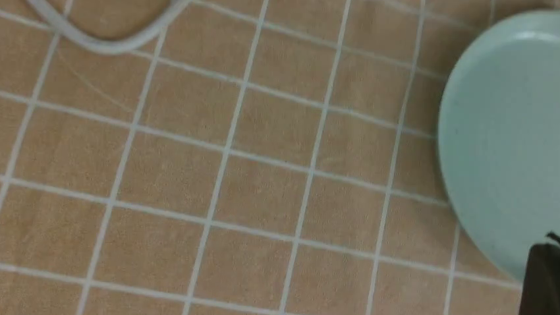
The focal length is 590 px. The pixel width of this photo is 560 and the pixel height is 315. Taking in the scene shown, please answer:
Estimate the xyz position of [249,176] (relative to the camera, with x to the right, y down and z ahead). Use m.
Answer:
(-0.016, 0.010, 0.325)

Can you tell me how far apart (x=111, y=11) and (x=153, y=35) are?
0.02 metres

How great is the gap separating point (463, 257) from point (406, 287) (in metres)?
0.04

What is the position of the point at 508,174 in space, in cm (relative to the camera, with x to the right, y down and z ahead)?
(14.2, 1.1, 35.9)

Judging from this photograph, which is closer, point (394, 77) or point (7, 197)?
point (7, 197)

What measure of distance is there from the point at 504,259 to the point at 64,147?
25.6 cm

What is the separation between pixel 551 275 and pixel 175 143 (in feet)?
0.79

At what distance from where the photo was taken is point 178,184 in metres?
0.32

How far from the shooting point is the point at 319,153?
336mm

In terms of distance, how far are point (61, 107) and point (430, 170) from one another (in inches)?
8.04

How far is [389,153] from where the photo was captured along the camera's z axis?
0.34 metres

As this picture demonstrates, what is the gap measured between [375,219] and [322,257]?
38mm

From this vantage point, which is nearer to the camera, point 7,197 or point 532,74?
point 7,197

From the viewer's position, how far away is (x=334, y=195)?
336mm

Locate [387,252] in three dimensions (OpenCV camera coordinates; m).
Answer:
(0.062, 0.055, 0.342)

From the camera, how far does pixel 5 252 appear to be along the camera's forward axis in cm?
29.5

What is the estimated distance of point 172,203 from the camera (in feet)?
1.03

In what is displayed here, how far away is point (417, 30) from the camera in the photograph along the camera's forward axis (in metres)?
0.36

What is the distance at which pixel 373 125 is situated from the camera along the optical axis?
0.34 m

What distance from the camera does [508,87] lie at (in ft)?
1.18
